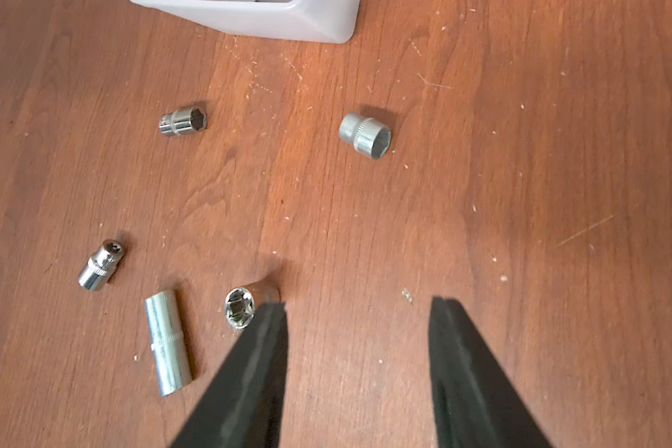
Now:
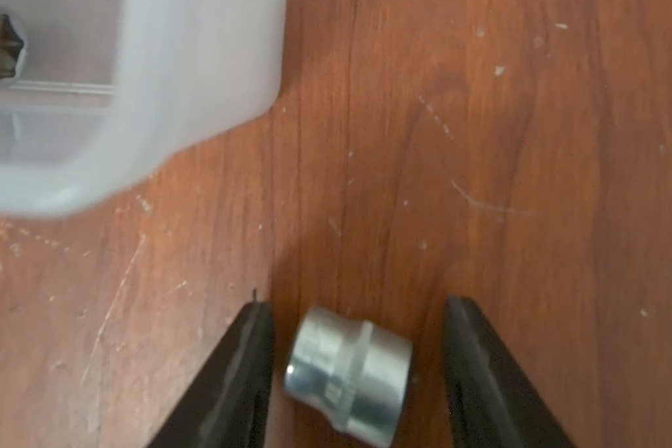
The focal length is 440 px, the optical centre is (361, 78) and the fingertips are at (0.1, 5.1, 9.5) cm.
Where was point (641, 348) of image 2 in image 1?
[491, 147]
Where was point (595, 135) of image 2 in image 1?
[482, 56]
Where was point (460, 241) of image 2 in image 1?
[418, 97]
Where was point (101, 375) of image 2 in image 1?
[278, 140]
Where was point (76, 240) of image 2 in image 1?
[274, 88]
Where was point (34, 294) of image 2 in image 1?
[258, 108]
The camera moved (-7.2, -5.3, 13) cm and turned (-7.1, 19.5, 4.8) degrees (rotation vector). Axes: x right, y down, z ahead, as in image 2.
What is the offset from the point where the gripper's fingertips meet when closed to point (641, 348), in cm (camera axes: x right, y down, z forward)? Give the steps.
Same point in image 1: (491, 147)
Lens distortion: small
With the camera's turn undone = (491, 147) rotated by (7.1, -19.5, -4.8) degrees = (340, 85)
Disparity in x = 340 - 641 = -301 px
Pixels from centre = 340 - 361 = -21 px
Depth = (focal length * move right - pixels from centre * move ahead) / disparity = (440 * (-7.2) - (-21) * 13) / (-301) = (-3168 - (-273)) / (-301) = -2895 / (-301) = 9.6 cm
Right of the camera ≈ 6.2 cm
Down from the camera ≈ 5.5 cm
Offset = (right, down, depth) - fingertips = (6.2, 5.5, 9.6) - (0.1, 5.1, 9.5) = (6.1, 0.4, 0.1) cm
Between the fingers? no
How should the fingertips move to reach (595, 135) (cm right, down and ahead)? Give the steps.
Same point in image 1: (482, 56)
Lens distortion: small
With the camera's turn undone = (482, 56) rotated by (7.1, -19.5, -4.8) degrees = (325, -2)
Disparity in x = 325 - 595 = -270 px
Pixels from centre = 325 - 361 = -36 px
Depth = (focal length * move right - pixels from centre * move ahead) / disparity = (440 * (-7.2) - (-36) * 13) / (-270) = (-3168 - (-468)) / (-270) = -2700 / (-270) = 10.0 cm
Right of the camera = (x - centre x) * depth / focal length = (595 - 361) * 10.0 / 440 = 5.3 cm
Down from the camera = (y - centre y) * depth / focal length = (135 - 78) * 10.0 / 440 = 1.3 cm
Offset = (right, down, depth) - fingertips = (5.3, 1.3, 10.0) - (0.1, 5.1, 9.5) = (5.2, -3.8, 0.5) cm
Between the fingers? no
